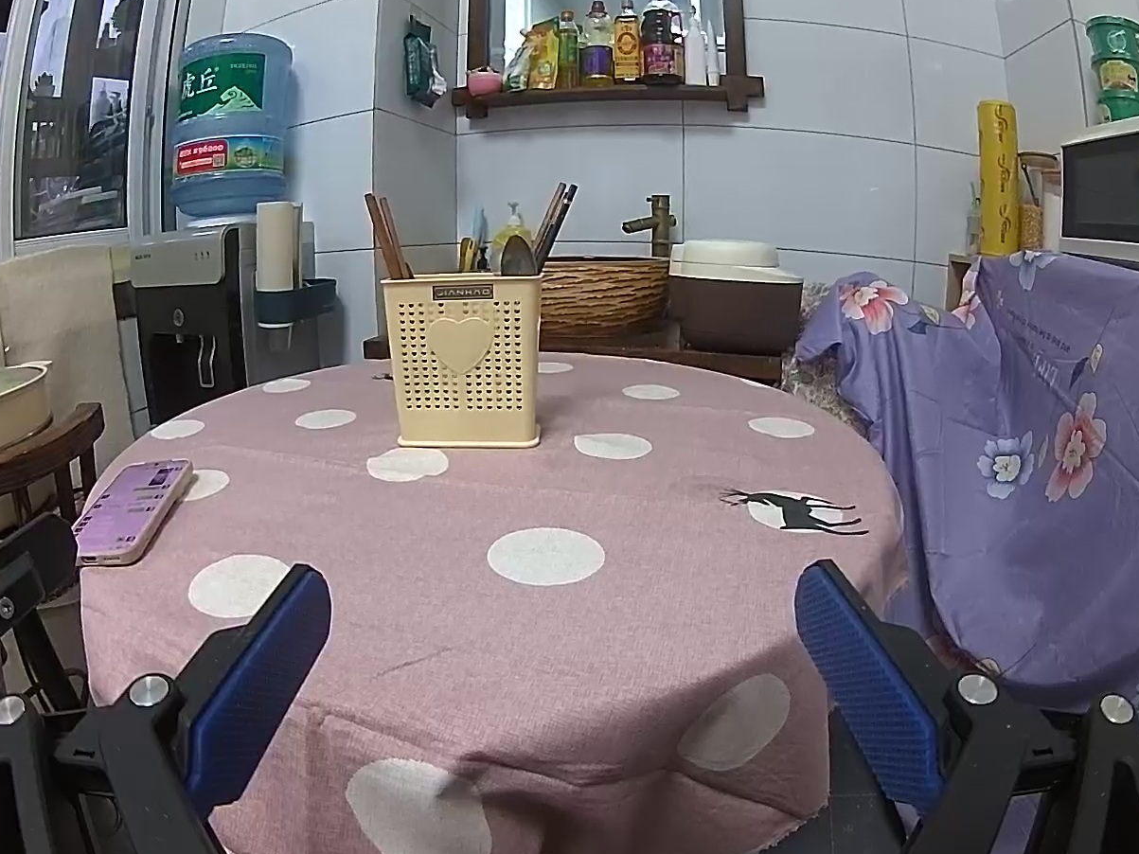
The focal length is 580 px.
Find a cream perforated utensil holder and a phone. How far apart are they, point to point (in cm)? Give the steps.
Cream perforated utensil holder: pixel (463, 334), depth ≈ 50.1 cm
Phone: pixel (121, 523), depth ≈ 32.7 cm
Gap in the image plane ≈ 27.6 cm
Depth gap = 50.1 − 32.7 = 17.4 cm
Distance = √(gap in the image plane² + depth gap²) = √(27.6² + 17.4²) = 32.6 cm
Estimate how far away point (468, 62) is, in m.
1.34
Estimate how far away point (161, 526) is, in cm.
35.3
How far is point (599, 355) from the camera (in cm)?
93.3
